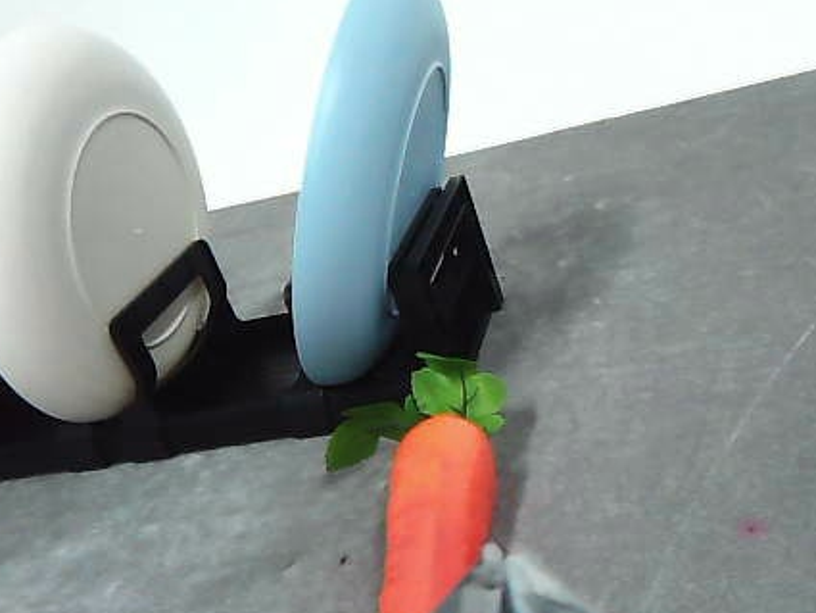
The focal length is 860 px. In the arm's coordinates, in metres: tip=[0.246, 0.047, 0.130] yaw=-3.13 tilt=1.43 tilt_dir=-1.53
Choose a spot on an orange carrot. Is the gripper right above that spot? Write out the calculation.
Orange carrot: pixel (442, 477)
Spot straight below the gripper: below the picture
Error right in the picture ≈ -0.041 m
Error up in the picture ≈ 0.156 m
Picture right, in the arm's axes = (cos(yaw), sin(yaw)) = (cos(-3.13), sin(-3.13)) = (-1.000, -0.012)
Picture up, in the arm's axes = (-sin(yaw), cos(yaw)) = (0.012, -1.000)
Move = error right · picture right + error up · picture up = -0.041 · (-1.000, -0.012) + 0.156 · (0.012, -1.000) = (0.043, -0.156) m
Target = tip + move = (0.246, 0.047) + (0.043, -0.156) = (0.289, -0.109) m
Length of the move = √(0.043² + (-0.156)²) = 0.162 m
Lined up (within 0.02 m)? 0.162 ≥ 0.02, so no
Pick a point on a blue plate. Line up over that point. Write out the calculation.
Blue plate: pixel (373, 166)
Spot straight below the gripper: below the picture
Error right in the picture ≈ -0.047 m
Error up in the picture ≈ 0.234 m
Picture right, in the arm's axes = (cos(yaw), sin(yaw)) = (cos(-3.13), sin(-3.13)) = (-1.000, -0.012)
Picture up, in the arm's axes = (-sin(yaw), cos(yaw)) = (0.012, -1.000)
Move = error right · picture right + error up · picture up = -0.047 · (-1.000, -0.012) + 0.234 · (0.012, -1.000) = (0.050, -0.233) m
Target = tip + move = (0.246, 0.047) + (0.050, -0.233) = (0.296, -0.186) m
Length of the move = √(0.050² + (-0.233)²) = 0.238 m
Lined up already (within 0.02 m)? 0.238 ≥ 0.02, so no
